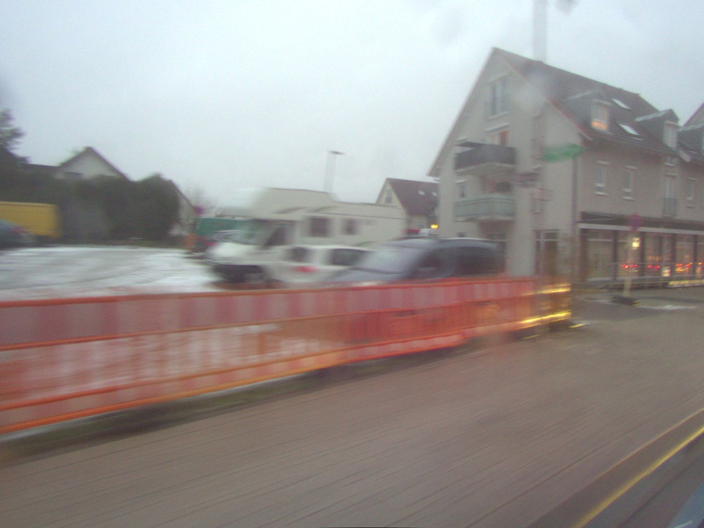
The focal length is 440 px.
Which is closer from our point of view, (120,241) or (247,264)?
(247,264)

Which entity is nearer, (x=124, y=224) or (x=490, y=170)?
(x=490, y=170)

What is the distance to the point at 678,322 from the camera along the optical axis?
1010 cm

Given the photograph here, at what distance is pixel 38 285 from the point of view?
10999 mm

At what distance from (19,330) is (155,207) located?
27.7 m

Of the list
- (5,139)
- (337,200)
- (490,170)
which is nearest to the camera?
(337,200)

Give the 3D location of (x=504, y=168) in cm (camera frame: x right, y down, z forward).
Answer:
(863, -518, 2424)

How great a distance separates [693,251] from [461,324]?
26.3 m

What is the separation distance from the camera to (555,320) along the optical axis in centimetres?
883

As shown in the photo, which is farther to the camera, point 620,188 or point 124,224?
point 124,224

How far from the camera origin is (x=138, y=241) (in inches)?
1134

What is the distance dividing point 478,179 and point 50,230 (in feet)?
80.1

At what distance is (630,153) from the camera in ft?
71.3

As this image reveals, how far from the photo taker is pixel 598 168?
20590mm

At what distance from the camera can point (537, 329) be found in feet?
25.2

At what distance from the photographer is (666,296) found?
53.4ft

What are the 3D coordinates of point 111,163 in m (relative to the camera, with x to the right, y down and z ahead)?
(-23.43, -9.42, 43.67)

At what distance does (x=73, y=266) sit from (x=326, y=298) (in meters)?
13.8

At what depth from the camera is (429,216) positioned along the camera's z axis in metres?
70.7

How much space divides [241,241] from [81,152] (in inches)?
1519

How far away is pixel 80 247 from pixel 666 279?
30.0m

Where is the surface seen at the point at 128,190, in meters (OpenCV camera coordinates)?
(-14.38, -4.54, 28.79)

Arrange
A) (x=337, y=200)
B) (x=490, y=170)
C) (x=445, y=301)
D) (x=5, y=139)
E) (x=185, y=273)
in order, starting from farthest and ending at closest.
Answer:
(x=5, y=139)
(x=490, y=170)
(x=185, y=273)
(x=337, y=200)
(x=445, y=301)
